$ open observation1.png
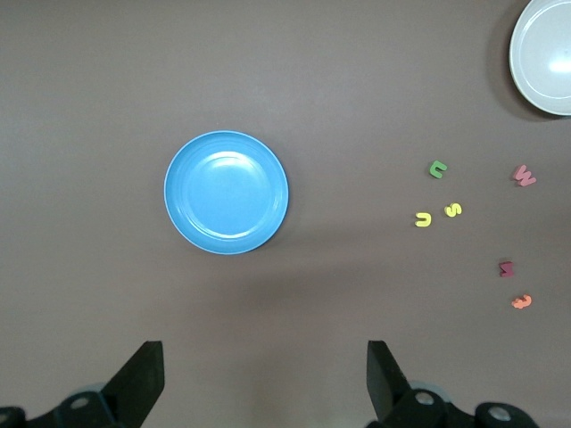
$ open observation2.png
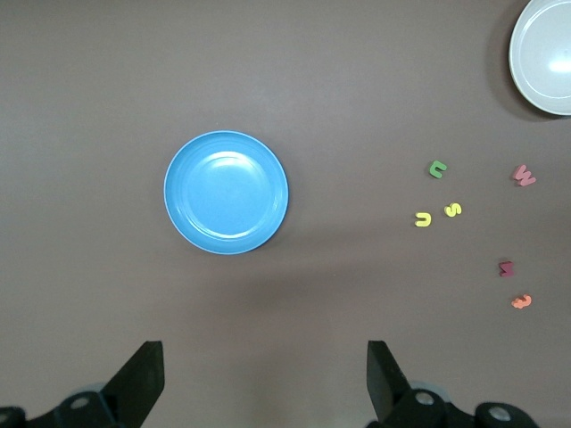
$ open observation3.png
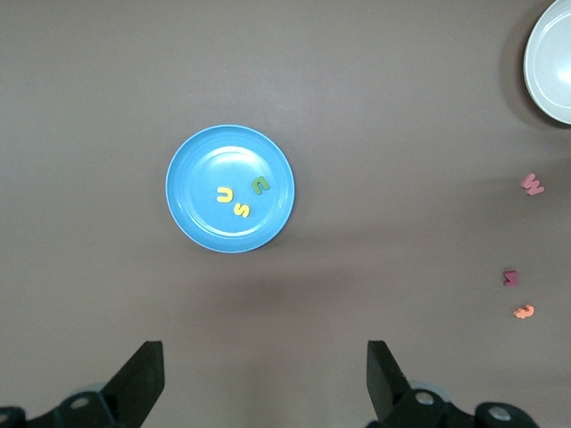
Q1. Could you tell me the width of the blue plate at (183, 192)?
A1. The blue plate at (183, 192): about 19.9cm.

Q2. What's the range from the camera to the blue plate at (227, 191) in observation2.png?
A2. Roughly 56.6cm.

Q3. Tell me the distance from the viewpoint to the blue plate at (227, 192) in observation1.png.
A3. That's 56.6cm.

